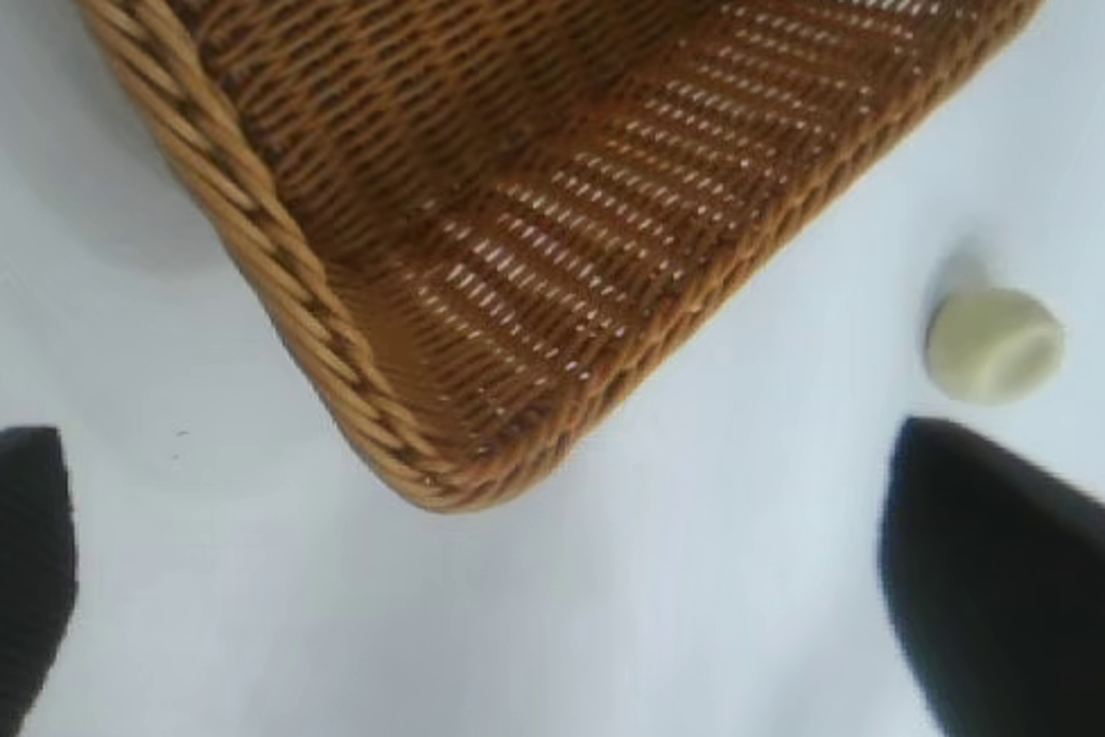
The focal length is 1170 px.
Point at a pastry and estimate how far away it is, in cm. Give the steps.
Location: (993, 344)
Edge pixels: (995, 288), (995, 403)
Apparent size = 403 − 288 = 115 px
Real size ≈ 5.3 cm
Distance from the camera = focal length × real size / apparent size = 1170 × 5.3 / 115 = 53.9 cm
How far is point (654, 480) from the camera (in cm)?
46.2
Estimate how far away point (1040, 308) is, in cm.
53.9
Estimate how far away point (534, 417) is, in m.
0.299
